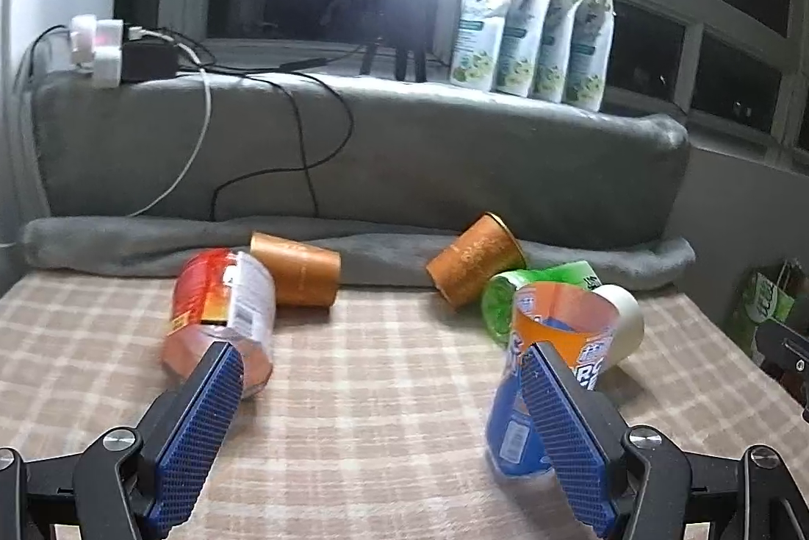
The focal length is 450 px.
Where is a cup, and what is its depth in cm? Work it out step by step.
Location: (486, 248)
Endpoints: (435, 285), (512, 235)
Apparent size = √((512 − 435)² + (285 − 235)²) = 92 px
Physical size ≈ 8.7 cm
Distance from the camera = focal length × physical size ÷ apparent size = 450 × 8.7 ÷ 92 = 42.6 cm
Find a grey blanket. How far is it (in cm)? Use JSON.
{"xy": [380, 254], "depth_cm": 46.0}
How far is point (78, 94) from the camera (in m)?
0.397
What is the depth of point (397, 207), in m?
0.496
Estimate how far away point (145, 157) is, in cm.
43.8
